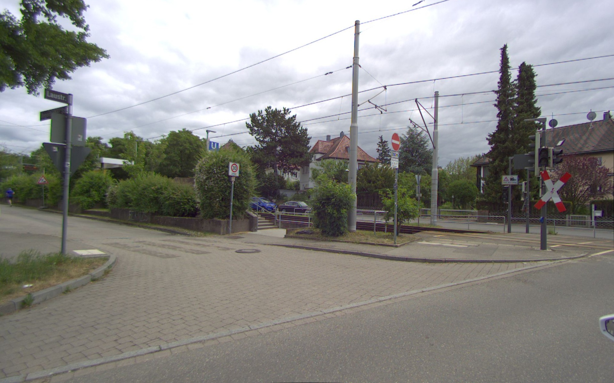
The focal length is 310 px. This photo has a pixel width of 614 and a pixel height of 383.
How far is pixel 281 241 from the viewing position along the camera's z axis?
36.7 ft

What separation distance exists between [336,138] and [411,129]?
1664 cm

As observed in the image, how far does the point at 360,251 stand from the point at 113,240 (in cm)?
844

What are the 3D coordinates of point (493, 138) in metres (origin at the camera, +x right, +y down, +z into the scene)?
(17.25, -5.01, 29.51)

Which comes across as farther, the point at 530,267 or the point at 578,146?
the point at 578,146

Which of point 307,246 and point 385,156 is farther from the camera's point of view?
point 385,156

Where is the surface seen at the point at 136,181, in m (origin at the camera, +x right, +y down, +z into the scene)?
(-10.38, -0.72, 18.85)

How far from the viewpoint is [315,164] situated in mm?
48585

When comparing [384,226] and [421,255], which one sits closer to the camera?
[421,255]

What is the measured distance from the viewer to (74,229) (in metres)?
13.1

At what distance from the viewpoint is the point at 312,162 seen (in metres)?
48.9

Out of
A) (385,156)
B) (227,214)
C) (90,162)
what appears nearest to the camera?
(227,214)

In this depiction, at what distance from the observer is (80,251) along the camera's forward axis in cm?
823

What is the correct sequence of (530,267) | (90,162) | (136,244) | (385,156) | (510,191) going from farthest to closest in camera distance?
1. (385,156)
2. (510,191)
3. (90,162)
4. (136,244)
5. (530,267)

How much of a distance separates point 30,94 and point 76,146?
1159mm

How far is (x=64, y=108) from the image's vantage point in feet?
21.8

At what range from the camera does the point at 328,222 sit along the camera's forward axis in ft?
40.6

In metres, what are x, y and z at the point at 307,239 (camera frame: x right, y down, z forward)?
(-0.05, 1.63, 11.61)

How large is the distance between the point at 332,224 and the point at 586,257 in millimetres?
7661

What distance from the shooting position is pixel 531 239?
11727 mm

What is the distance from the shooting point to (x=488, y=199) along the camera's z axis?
2996 cm

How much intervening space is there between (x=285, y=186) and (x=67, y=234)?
1806 inches

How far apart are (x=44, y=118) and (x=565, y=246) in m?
14.8
